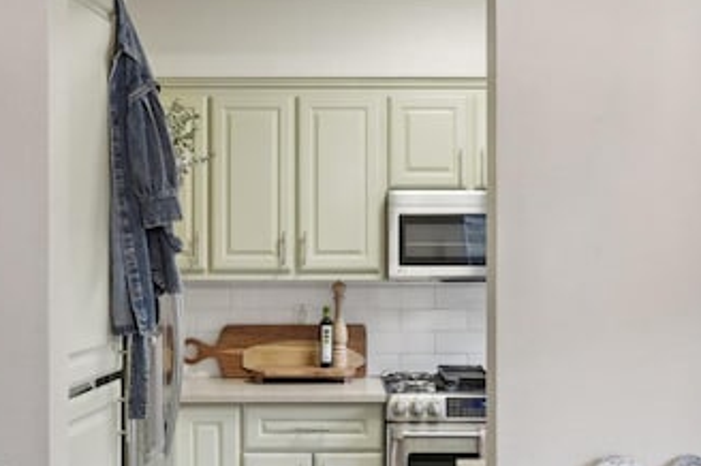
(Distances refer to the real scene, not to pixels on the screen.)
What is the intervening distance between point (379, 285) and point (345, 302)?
187 millimetres

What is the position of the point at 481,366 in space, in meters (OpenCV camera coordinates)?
(0.63, 0.64, 4.46)

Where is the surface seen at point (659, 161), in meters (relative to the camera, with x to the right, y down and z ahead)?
(0.65, -0.15, 1.96)

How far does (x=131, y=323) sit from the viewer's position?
2526 mm

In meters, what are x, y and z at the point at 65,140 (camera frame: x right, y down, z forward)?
(-0.63, -0.20, 2.05)

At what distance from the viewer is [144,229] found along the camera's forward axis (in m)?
2.53

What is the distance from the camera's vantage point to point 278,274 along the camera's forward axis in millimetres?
4272

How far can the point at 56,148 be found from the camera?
1.98 m

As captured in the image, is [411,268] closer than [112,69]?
No

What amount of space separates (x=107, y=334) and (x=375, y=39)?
89.2 inches

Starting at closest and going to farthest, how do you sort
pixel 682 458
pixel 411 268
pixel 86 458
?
pixel 682 458
pixel 86 458
pixel 411 268

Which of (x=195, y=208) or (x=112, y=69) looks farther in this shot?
(x=195, y=208)

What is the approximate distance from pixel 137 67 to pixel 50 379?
98 centimetres

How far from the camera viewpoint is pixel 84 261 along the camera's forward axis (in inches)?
89.1

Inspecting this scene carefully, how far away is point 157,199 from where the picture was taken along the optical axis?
2.47 m

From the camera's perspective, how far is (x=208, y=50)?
4.25 m

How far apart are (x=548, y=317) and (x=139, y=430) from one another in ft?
4.15

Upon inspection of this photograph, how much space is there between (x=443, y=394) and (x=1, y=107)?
2511 mm

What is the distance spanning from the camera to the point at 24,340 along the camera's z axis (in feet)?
6.30

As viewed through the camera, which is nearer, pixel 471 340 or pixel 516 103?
pixel 516 103

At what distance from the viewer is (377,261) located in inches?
168

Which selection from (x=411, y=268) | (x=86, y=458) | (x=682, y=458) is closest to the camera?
(x=682, y=458)

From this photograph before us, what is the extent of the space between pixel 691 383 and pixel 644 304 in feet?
0.63
